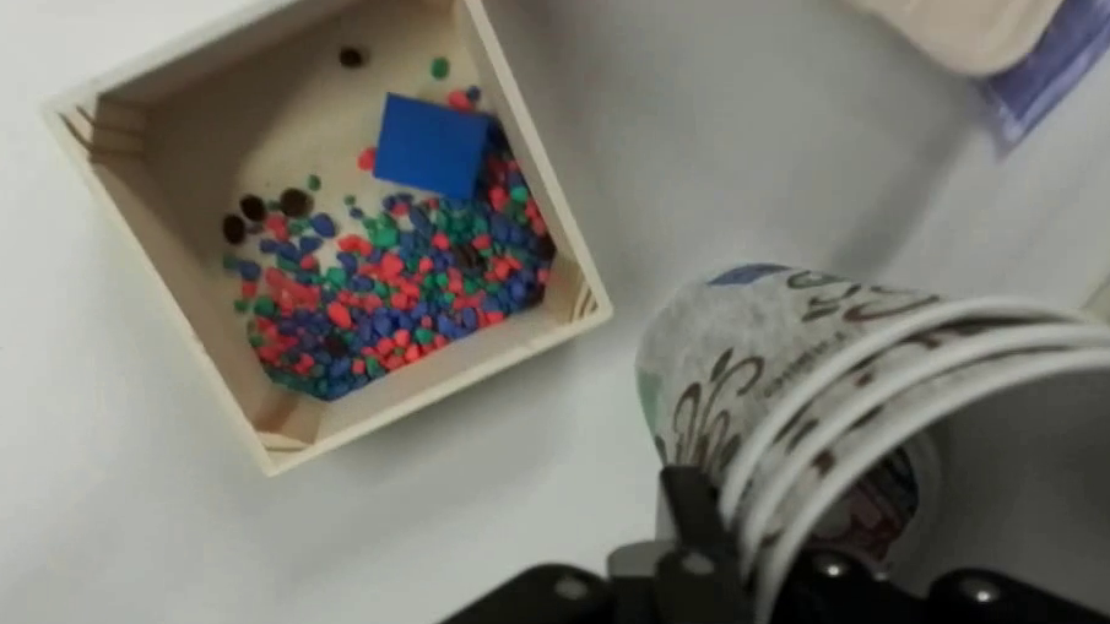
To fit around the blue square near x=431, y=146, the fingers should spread 4 cm.
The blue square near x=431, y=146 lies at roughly 32 cm from the camera.
